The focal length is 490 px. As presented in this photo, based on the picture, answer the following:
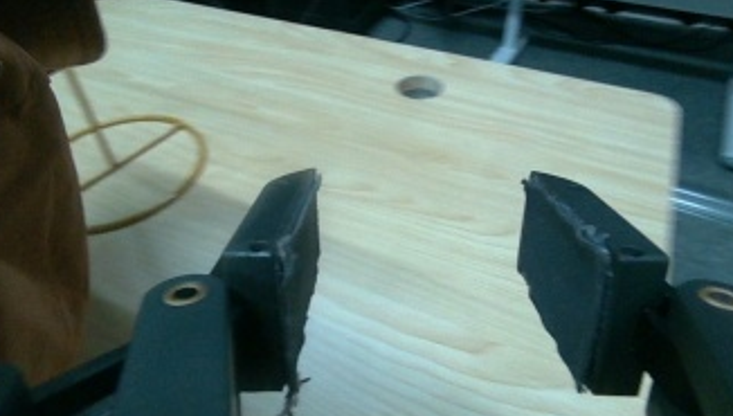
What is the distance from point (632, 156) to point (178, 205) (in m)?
0.393

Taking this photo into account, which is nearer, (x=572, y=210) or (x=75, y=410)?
(x=75, y=410)

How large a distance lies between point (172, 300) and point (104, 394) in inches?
0.56

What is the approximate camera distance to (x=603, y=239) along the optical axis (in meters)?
0.074

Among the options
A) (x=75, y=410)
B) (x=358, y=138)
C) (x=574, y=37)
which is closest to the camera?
(x=75, y=410)

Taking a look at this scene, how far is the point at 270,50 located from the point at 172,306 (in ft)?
1.905

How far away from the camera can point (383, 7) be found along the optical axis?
205.7cm

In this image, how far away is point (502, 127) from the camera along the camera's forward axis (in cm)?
46.4

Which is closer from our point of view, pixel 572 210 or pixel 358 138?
pixel 572 210

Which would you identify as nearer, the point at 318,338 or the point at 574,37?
the point at 318,338

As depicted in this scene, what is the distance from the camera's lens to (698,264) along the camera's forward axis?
1.083 metres

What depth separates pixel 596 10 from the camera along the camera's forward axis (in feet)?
6.537

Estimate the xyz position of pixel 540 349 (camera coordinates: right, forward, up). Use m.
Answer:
(0.108, 0.304, -0.087)

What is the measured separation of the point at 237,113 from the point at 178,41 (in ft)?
0.687

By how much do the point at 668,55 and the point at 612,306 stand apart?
2053 millimetres

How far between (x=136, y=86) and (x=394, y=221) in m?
0.361

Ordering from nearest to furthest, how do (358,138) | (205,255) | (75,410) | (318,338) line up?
(75,410), (318,338), (205,255), (358,138)

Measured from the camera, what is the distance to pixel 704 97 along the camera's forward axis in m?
1.533

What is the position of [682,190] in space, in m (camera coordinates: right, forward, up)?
(0.815, 1.243, 0.047)

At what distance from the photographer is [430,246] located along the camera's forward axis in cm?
36.4

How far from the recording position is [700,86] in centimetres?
157.5

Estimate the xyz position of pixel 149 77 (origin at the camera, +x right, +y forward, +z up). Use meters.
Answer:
(-0.253, 0.566, 0.153)

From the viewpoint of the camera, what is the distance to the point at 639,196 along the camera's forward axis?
392mm
